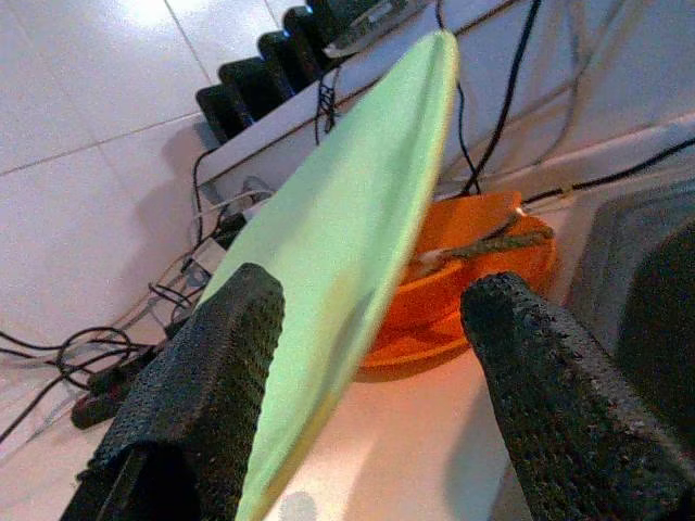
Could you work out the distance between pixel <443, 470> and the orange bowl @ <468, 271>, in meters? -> Approximately 0.139 m.
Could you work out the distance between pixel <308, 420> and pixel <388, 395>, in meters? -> Approximately 0.214 m.
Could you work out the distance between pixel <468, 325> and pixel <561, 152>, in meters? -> Approximately 0.414 m.
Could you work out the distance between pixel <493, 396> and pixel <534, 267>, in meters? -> Approximately 0.262 m.
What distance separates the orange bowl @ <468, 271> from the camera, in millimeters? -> Approximately 308 mm.
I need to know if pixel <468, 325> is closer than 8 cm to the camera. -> Nope.
